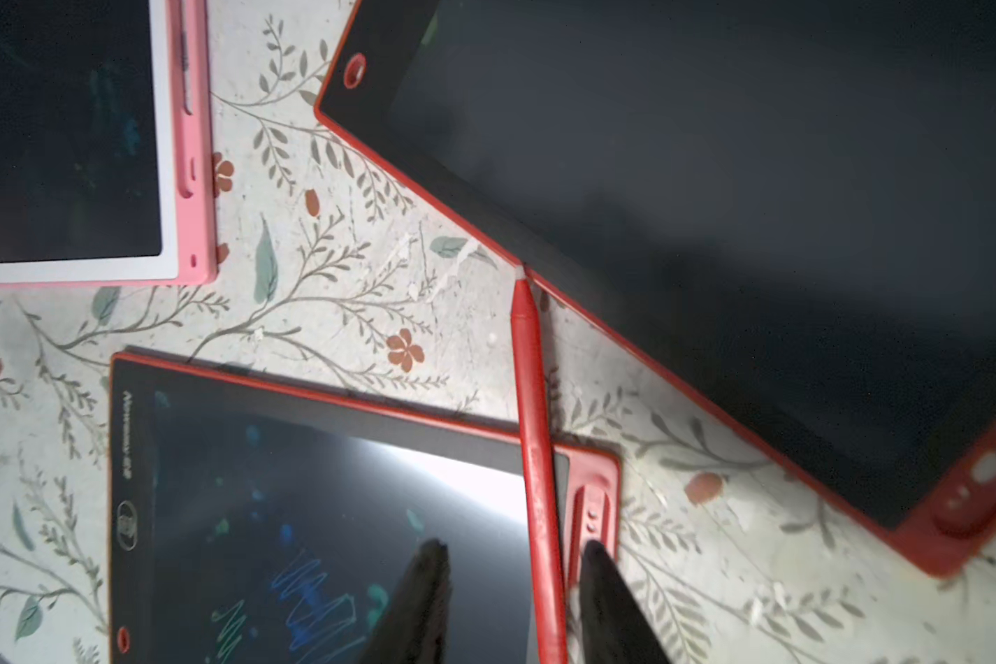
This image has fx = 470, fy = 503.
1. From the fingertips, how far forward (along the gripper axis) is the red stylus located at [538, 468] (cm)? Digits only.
4.2
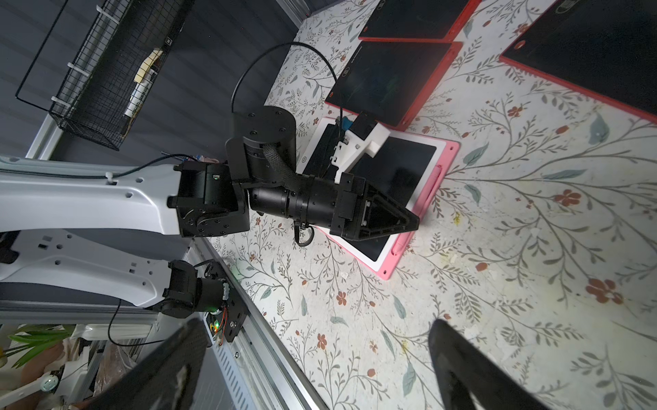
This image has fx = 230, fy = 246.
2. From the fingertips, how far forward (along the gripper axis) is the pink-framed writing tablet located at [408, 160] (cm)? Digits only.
25.7
